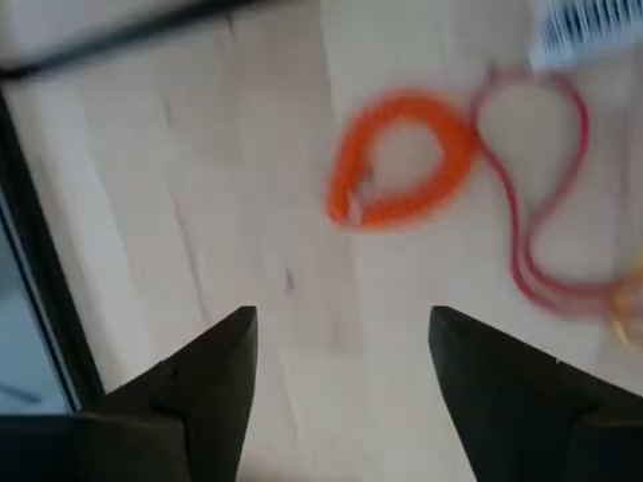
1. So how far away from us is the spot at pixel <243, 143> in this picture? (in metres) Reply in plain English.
Looks like 0.186 m.
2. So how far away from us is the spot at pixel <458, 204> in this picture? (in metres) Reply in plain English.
Looks like 0.158 m.
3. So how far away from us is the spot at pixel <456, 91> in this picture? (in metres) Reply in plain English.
Looks like 0.146 m.
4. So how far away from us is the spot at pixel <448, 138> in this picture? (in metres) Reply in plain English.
Looks like 0.152 m.
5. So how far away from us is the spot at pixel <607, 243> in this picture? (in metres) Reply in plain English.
Looks like 0.143 m.
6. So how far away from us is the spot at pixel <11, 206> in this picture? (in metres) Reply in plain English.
Looks like 0.251 m.
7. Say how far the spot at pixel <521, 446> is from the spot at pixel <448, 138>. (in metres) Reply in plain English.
0.107 m or so.
